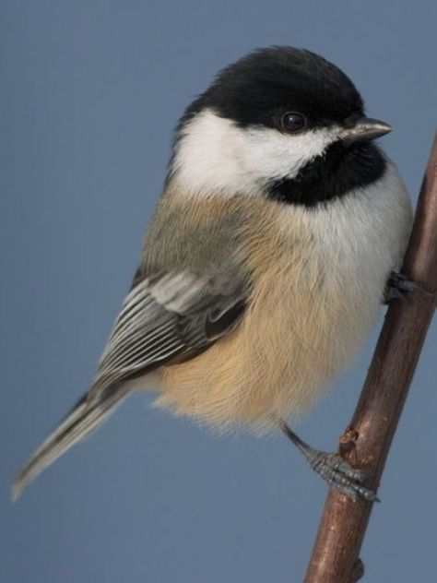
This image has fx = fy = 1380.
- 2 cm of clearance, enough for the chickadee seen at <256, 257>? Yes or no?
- no
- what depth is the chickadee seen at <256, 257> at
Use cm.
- 29.7 cm
